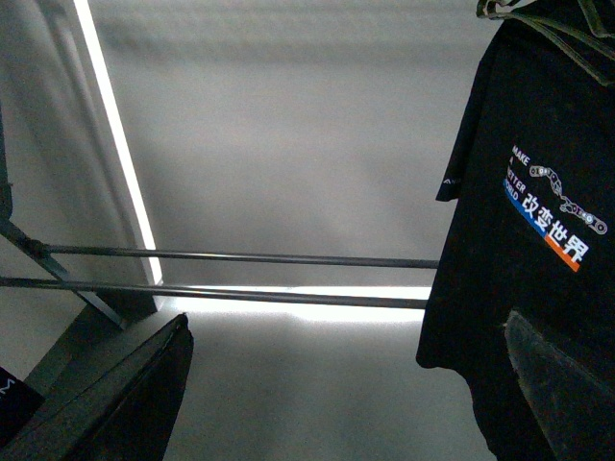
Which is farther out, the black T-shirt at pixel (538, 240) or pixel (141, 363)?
The black T-shirt at pixel (538, 240).
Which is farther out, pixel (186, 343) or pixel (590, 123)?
Pixel (590, 123).
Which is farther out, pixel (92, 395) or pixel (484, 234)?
Pixel (484, 234).
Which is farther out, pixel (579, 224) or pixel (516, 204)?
Pixel (516, 204).
